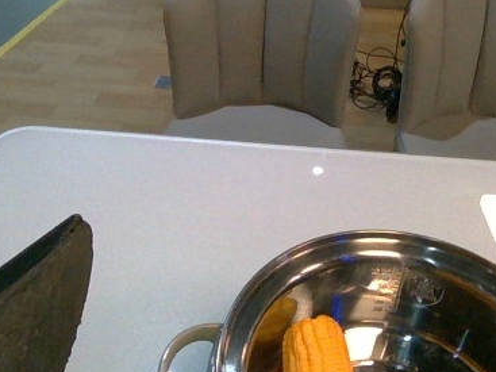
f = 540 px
Q: does the gripper need to shift right to line up with the pot at x=426, y=260
(Y/N)
A: Y
Q: How much more must the gripper move forward for its fingers to be level with the pot at x=426, y=260? Tell me briefly.
A: The pot at x=426, y=260 lies ahead of the gripper tips, along the gripper axis, by 22.1cm.
Q: Does the hand have to go higher or lower in its camera image to point at the pot at x=426, y=260? Tell me briefly.
A: In the gripper's camera frame, the direction toward the pot at x=426, y=260 is down.
